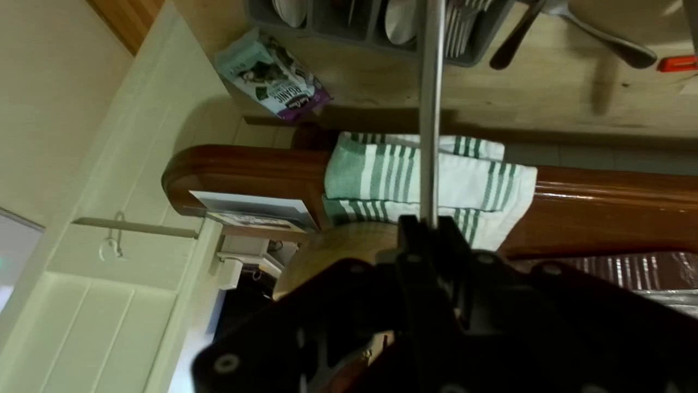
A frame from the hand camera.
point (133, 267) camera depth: 27 inches
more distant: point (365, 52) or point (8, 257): point (8, 257)
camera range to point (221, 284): 31 inches
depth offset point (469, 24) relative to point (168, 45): -19 inches
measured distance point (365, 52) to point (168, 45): 24 inches
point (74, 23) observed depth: 56 inches
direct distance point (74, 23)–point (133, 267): 47 inches
